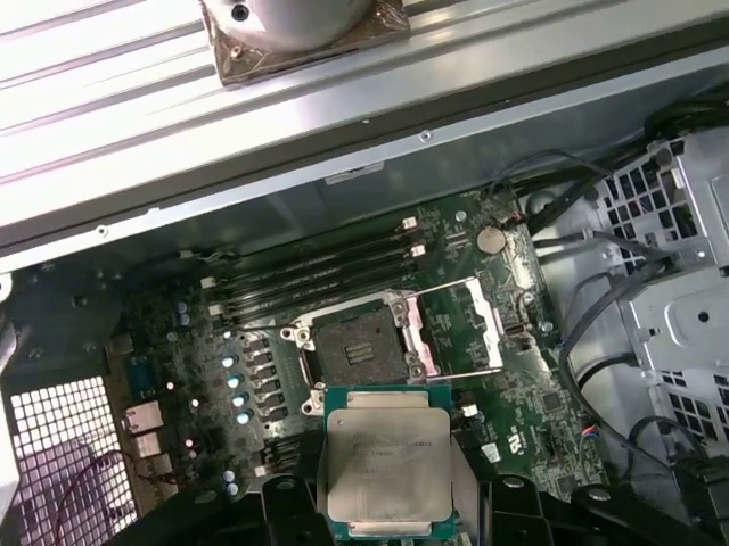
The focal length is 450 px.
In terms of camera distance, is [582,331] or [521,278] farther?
[521,278]

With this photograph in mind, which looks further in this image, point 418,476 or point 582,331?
point 582,331

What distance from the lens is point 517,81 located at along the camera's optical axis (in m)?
0.184

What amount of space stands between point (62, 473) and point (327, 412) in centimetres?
17.4

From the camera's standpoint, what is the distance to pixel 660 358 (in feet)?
0.790

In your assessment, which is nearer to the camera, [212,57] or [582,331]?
[582,331]

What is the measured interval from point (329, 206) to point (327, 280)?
7.0 cm

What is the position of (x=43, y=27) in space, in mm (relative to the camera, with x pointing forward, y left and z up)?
(372, 265, 209)

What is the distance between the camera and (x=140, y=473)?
0.298m

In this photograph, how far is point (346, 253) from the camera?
0.329 metres

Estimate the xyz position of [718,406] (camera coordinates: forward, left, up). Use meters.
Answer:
(0.277, -0.221, -0.080)

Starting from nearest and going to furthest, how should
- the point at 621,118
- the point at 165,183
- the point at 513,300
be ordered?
1. the point at 165,183
2. the point at 621,118
3. the point at 513,300

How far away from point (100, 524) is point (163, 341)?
0.121 meters

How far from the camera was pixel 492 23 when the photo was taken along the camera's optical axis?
366mm

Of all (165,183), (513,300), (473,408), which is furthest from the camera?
(513,300)

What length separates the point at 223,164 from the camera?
0.184 meters

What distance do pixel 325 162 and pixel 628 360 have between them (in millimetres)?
272

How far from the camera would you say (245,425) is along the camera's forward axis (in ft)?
1.059

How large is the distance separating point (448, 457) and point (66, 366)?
0.221 metres

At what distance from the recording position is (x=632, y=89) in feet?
0.604

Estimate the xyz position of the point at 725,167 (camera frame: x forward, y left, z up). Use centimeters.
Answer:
(24.8, -20.2, 6.1)

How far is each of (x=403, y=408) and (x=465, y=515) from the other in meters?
0.039

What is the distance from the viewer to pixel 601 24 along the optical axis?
0.361 m
